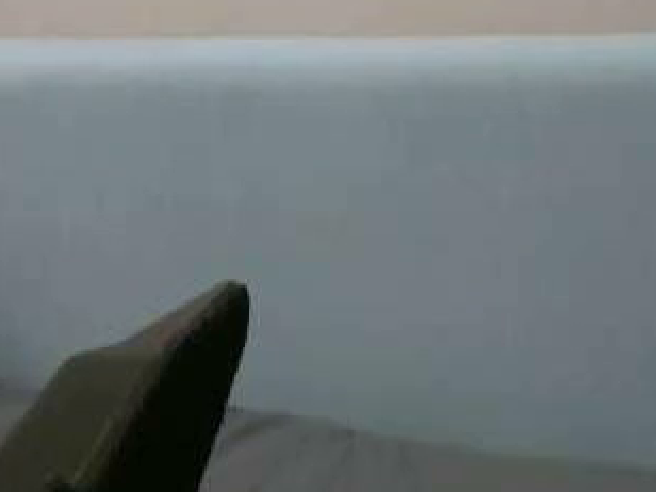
In camera coordinates, pixel (222, 152) has a depth of 86.1 cm.
Straight-line distance, pixel (486, 47) to pixel (222, 152): 32.3 cm.
Straight-line distance, pixel (241, 116) to pixel (574, 352): 43.2 cm.
Relative to the camera, pixel (574, 352) sits at a depth of 71.0 cm.
The distance between the lens and pixel (501, 450) is 74.8 cm.
